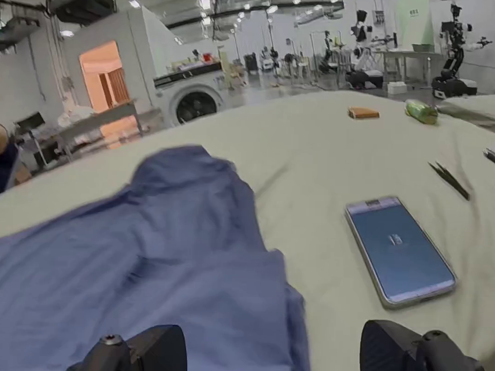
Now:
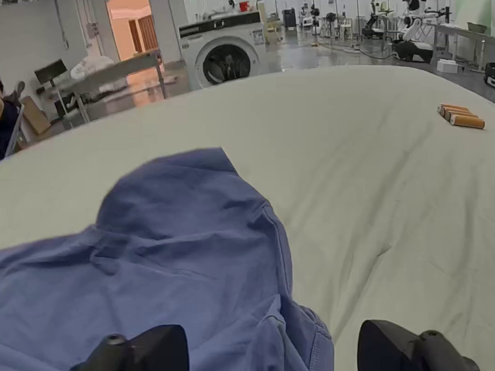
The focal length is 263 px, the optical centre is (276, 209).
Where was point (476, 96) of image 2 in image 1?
[386, 100]
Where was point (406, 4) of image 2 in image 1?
[355, 36]
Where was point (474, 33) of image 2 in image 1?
[419, 53]
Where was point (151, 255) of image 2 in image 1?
[164, 191]
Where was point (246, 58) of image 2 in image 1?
[213, 103]
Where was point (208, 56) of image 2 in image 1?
[180, 103]
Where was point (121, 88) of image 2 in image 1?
[97, 139]
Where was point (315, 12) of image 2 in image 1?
[274, 54]
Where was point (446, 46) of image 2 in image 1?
[397, 70]
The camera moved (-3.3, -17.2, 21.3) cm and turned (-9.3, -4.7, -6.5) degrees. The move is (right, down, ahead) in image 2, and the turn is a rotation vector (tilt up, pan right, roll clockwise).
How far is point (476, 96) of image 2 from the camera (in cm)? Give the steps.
In image 1: (386, 100)
Lens distortion: too large to triangulate
Depth ≈ 56.6 cm
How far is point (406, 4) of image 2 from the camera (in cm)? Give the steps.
In image 1: (355, 36)
Lens distortion: too large to triangulate
Depth ≈ 322.9 cm
